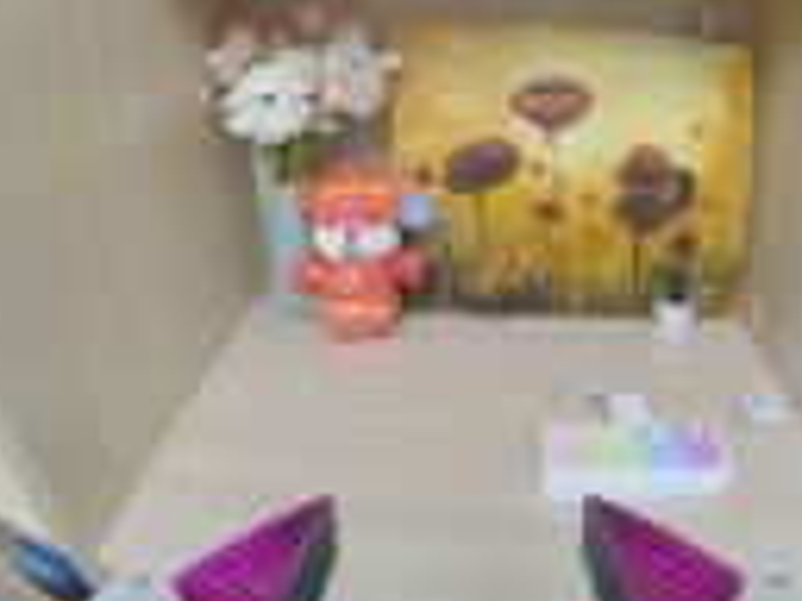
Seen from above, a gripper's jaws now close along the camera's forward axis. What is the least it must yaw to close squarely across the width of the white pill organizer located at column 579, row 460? 12 degrees
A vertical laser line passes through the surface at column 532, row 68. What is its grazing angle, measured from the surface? 12 degrees
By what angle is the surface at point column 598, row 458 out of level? 2 degrees
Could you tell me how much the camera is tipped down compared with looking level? 29 degrees
